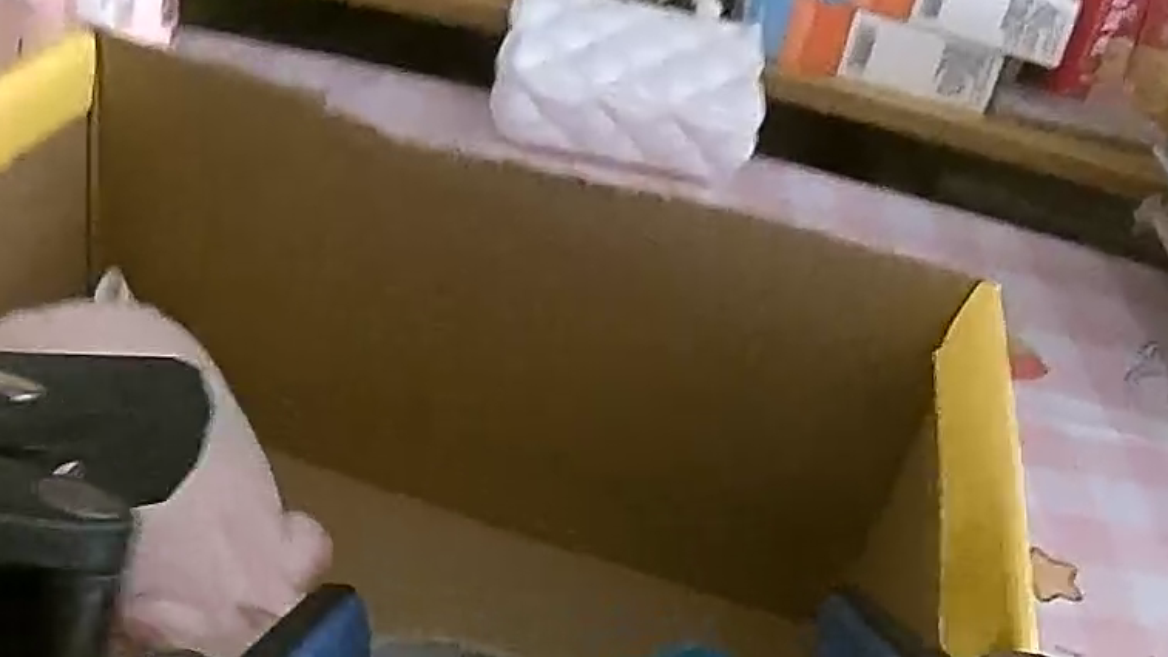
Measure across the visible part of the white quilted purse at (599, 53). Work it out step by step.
True size ≈ 12.2 cm
Opposite edges: (505, 34), (764, 87)
Apparent size = √((764 - 505)² + (87 - 34)²) = 264 px
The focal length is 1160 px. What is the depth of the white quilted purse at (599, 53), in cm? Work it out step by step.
Distance = focal length · true size / apparent size = 1160 · 12.2 / 264 = 53.6 cm
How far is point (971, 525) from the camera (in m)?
0.198
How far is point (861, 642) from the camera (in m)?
0.112
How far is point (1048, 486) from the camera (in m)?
0.397
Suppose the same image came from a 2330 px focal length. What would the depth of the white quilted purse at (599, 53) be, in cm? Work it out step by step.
Distance = focal length · true size / apparent size = 2330 · 12.2 / 264 = 107.7 cm
